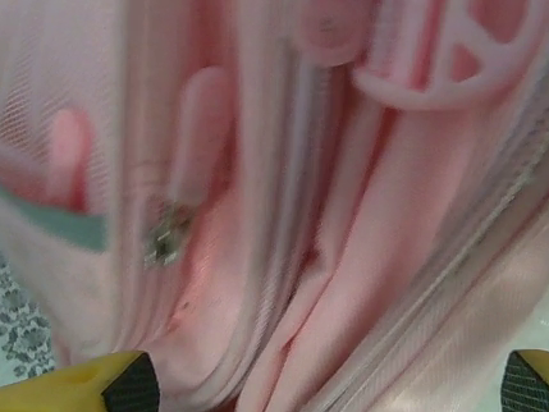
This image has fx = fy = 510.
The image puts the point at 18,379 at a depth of 28.2 inches.
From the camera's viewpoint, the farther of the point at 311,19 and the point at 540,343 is the point at 540,343.
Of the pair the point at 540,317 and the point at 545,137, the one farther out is the point at 540,317.
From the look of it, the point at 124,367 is 3.4 inches from the camera.
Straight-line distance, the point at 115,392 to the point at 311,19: 3.0 inches.
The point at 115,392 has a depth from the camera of 3.3 inches.
